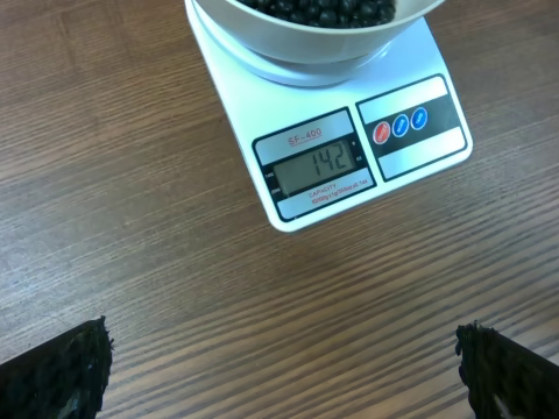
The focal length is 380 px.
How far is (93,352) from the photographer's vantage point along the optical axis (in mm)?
89

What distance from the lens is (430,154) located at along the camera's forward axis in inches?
9.86

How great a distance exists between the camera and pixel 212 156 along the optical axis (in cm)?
25.3

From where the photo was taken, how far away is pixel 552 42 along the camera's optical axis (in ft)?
0.95

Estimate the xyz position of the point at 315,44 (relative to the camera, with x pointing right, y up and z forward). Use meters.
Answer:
(0.016, 0.076, 0.173)

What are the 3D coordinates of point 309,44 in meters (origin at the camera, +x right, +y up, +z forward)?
(0.014, 0.076, 0.174)

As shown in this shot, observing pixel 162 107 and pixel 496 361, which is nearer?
pixel 496 361

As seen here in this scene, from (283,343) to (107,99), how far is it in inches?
7.72

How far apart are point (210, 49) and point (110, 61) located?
0.07 m

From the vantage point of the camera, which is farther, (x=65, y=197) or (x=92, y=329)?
(x=65, y=197)

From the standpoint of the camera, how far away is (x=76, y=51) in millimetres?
252

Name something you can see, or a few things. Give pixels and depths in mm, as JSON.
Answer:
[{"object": "scale", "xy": [432, 70], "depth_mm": 251}]

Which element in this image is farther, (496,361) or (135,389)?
(135,389)

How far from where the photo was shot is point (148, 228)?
24.4cm

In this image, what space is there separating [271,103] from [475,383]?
19.0 cm

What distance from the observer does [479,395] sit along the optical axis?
0.09 meters

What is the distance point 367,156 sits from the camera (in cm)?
24.5

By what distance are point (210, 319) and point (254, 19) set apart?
17.4 cm
